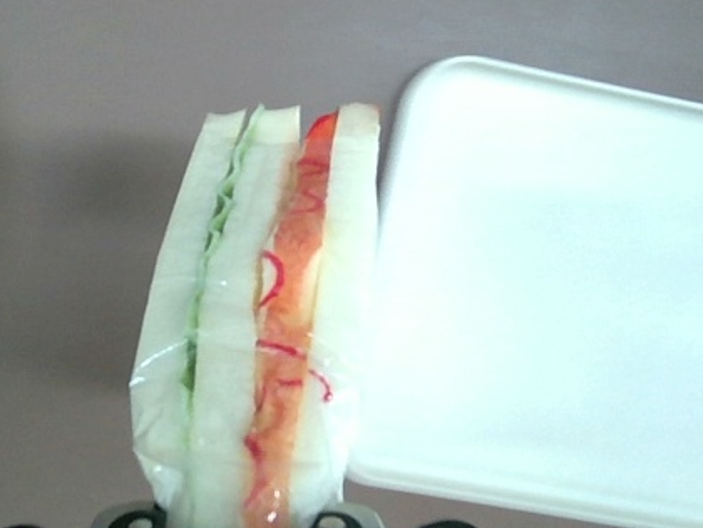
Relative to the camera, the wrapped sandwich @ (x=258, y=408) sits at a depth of 12 centimetres.
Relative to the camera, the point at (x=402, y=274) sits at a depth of 39 centimetres.
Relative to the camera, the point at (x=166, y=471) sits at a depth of 12 centimetres.
